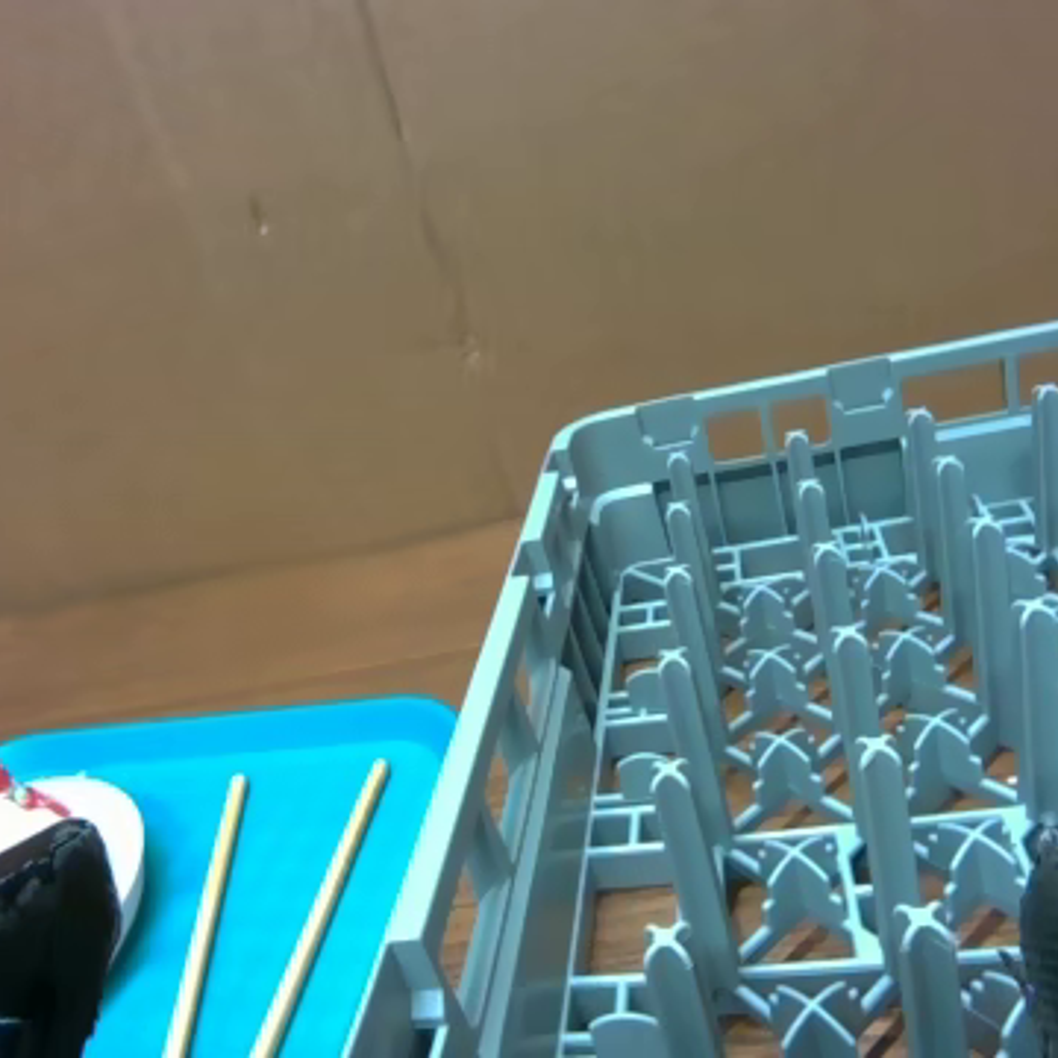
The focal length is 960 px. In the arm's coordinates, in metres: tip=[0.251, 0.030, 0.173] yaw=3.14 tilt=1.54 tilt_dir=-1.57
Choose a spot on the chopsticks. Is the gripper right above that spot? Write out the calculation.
Chopsticks: pixel (333, 880)
Going straight down, the gripper lands: below the image
Gap right in the image ≈ -0.139 m
Gap up in the image ≈ 0.197 m
Image right, in the arm's axes = (cos(yaw), sin(yaw)) = (cos(3.14), sin(3.14)) = (-1.000, 0.002)
Image up, in the arm's axes = (-sin(yaw), cos(yaw)) = (-0.002, -1.000)
Move = gap right × image right + gap up × image up = -0.139 × (-1.000, 0.002) + 0.197 × (-0.002, -1.000) = (0.139, -0.197) m
New position = tip + move = (0.251, 0.030) + (0.139, -0.197) = (0.390, -0.167) m
Distance to move = √(0.139² + (-0.197)²) = 0.241 m
Lined up (within 0.02 m)? 0.241 ≥ 0.02, so no
